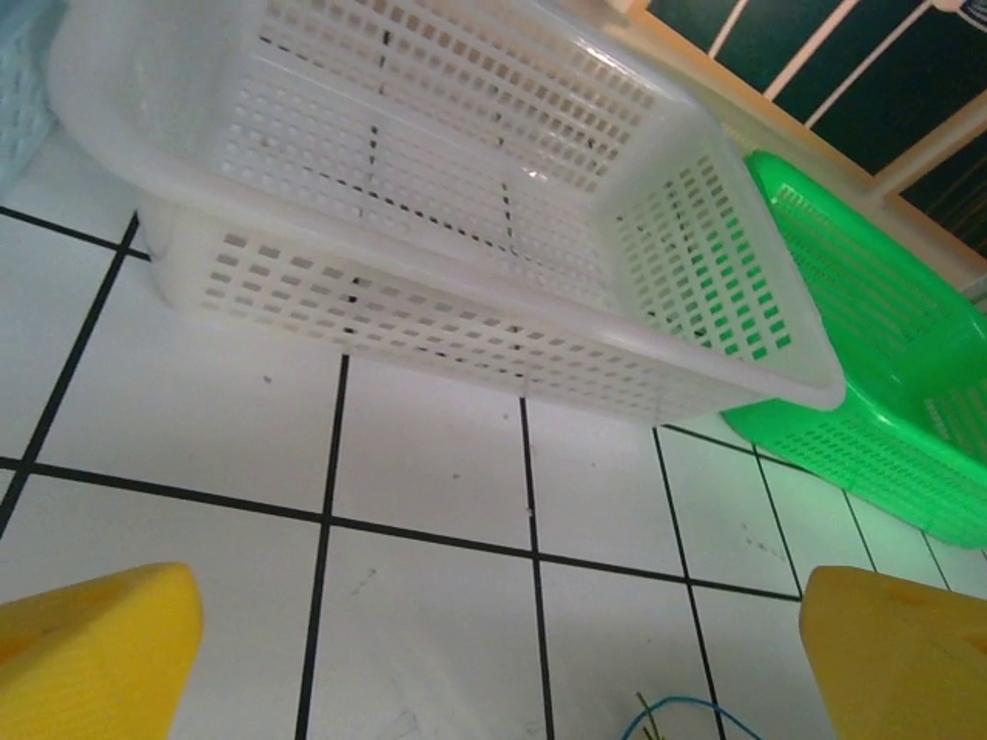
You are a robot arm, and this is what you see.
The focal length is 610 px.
find the forward offset of the green basket at pixel (902, 443) from the fingertips along the approach axis
Answer: 23.1 cm
In the wrist camera image, does the gripper need to move up or down to point straight at the pale blue basket at pixel (28, 26)?
Answer: Up
Robot: what's my move to the white basket at pixel (451, 185) in my own frame, on all axes?
Answer: Left: 2.9 cm, then up: 0.5 cm, then forward: 34.1 cm
Report the distance the pale blue basket at pixel (28, 26) lies ahead of the fingertips along the gripper's heading.
Answer: 15.0 cm
What left-right shift would put the TCP in line with the pale blue basket at pixel (28, 26)?
Answer: Left: 14.8 cm
